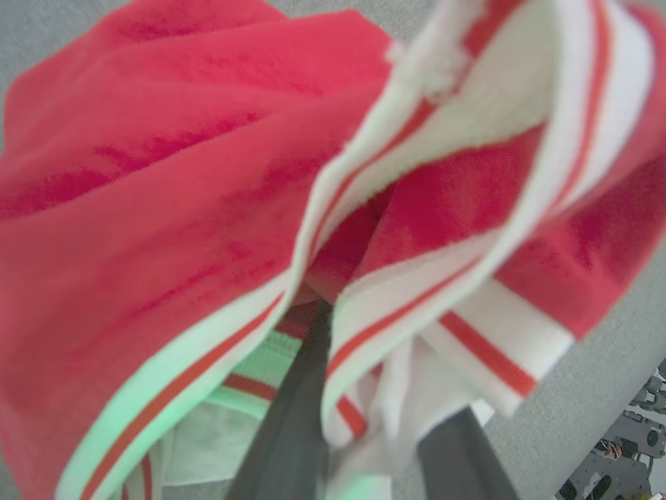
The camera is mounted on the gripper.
the spot at column 508, row 445 range from camera - 0.191 m.
the spot at column 526, row 419 depth (from camera) - 0.193 m.
camera-nearest of the spot at column 597, row 353 and the spot at column 605, row 456 - The spot at column 597, row 353.
the spot at column 510, row 428 depth estimate - 0.190 m.
depth of the spot at column 628, row 476 - 0.445 m.
the spot at column 628, row 476 to the spot at column 621, row 370 dist - 0.420 m.
direct distance the spot at column 526, row 419–the spot at column 510, row 428 - 0.013 m.
the spot at column 621, row 370 distance from lens - 0.212 m.
